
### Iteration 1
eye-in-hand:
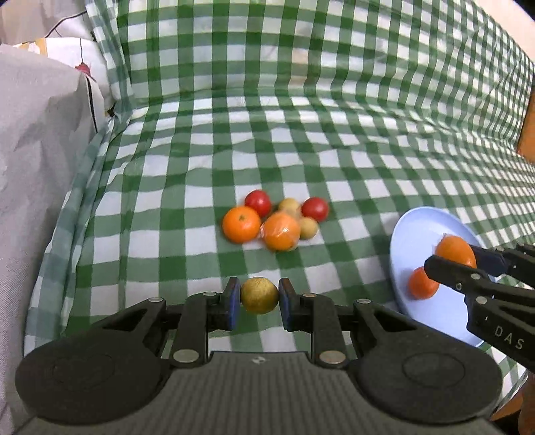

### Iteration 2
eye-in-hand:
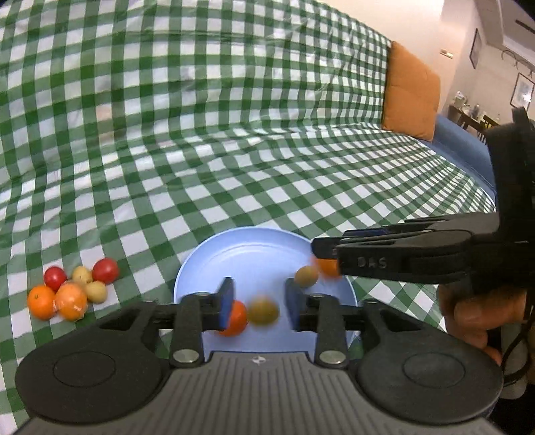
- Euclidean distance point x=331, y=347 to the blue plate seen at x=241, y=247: 25 centimeters
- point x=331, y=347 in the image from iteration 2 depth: 6 centimeters
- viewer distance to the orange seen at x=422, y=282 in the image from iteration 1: 22 centimeters
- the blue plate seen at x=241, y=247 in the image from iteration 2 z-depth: 31 centimeters
